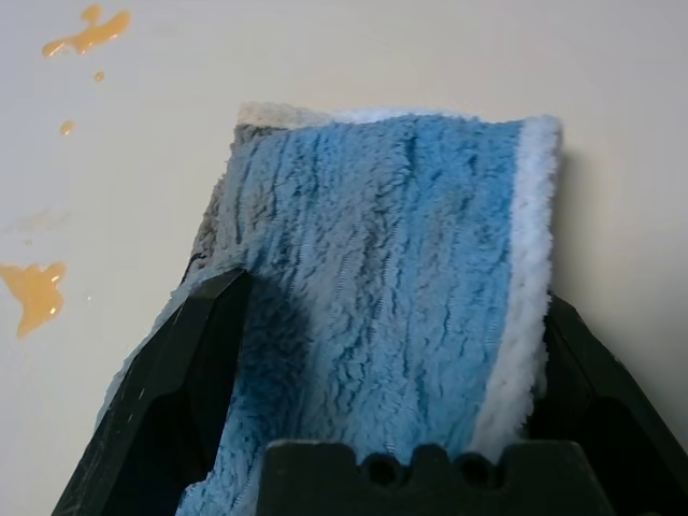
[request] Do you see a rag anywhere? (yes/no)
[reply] yes
